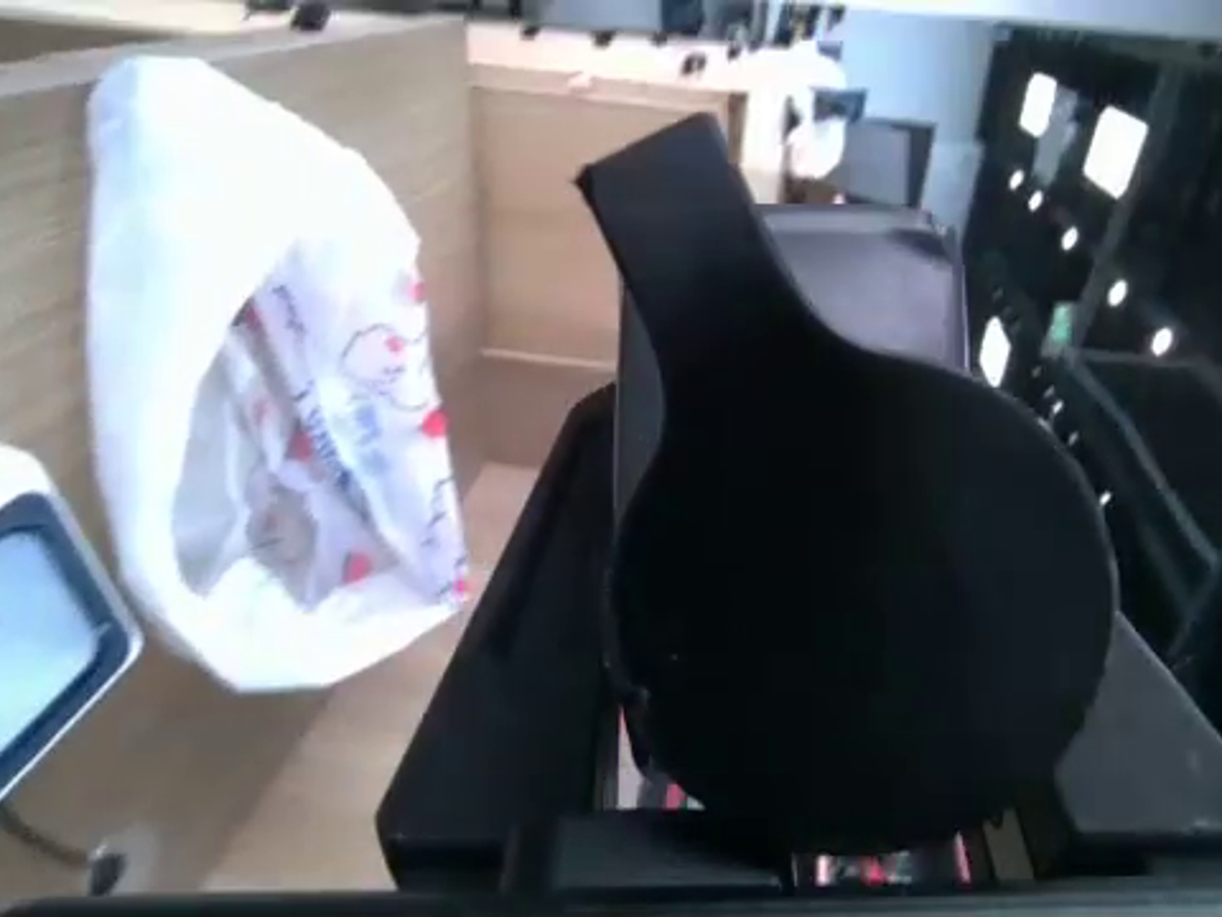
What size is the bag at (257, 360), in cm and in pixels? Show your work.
True size ≈ 32.1 cm
Opposite edges: (215, 71), (305, 686)
Apparent size = sqrt((305 - 215)^2 + (686 - 71)^2) = 622 px
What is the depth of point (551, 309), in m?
0.89
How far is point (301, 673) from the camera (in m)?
0.47
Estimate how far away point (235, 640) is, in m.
0.42
